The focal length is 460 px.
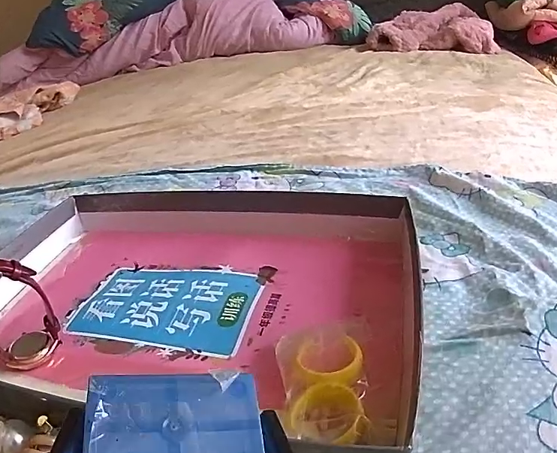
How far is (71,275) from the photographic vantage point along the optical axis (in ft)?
1.125

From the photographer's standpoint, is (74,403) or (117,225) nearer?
(74,403)

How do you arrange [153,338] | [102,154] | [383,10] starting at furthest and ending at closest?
[383,10], [102,154], [153,338]

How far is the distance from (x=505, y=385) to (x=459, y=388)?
1.07 inches

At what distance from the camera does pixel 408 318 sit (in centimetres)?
25.4

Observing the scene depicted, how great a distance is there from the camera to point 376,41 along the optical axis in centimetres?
132.4

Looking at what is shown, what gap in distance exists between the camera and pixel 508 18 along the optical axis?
4.695ft

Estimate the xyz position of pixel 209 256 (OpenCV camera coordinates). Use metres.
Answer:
(-0.053, 0.023, 0.352)

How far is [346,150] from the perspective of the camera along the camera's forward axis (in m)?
0.561

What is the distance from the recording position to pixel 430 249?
344 millimetres

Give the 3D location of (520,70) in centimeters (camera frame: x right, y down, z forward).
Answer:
(65.6, -42.9, 105.5)

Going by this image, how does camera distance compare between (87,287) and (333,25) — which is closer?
(87,287)

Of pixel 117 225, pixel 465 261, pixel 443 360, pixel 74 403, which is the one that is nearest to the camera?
pixel 74 403

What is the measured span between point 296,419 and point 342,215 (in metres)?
0.191

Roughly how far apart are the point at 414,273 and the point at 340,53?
1166 millimetres

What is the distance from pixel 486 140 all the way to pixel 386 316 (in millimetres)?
423

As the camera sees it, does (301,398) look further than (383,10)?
No

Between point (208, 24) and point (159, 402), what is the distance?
4.932 feet

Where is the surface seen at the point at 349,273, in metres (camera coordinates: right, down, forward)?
(0.050, 0.031, 0.320)

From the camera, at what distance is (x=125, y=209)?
399 millimetres

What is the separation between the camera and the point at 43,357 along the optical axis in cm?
24.9

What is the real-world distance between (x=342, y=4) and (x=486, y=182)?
3.966 ft

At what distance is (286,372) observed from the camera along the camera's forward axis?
0.222 metres
